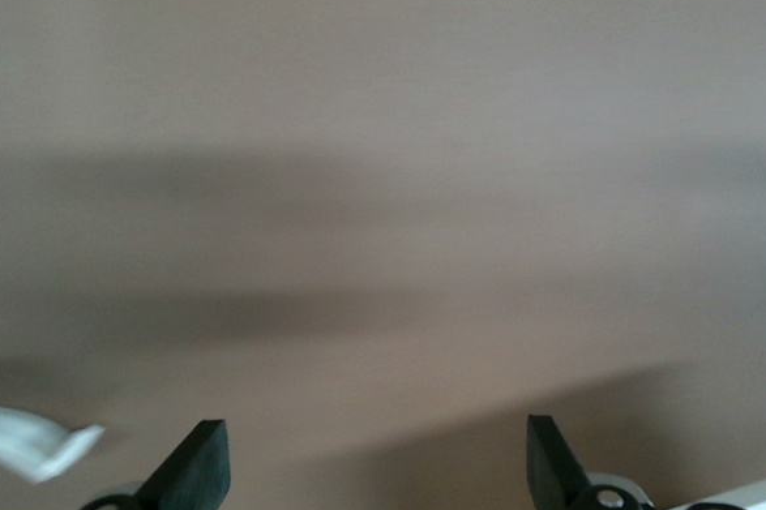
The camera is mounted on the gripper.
Check whether the curved white plastic clip lies right of the TCP. (Y/N)
=> N
how far is the curved white plastic clip in front of gripper along the direction its pointing
=> approx. 14.2 cm
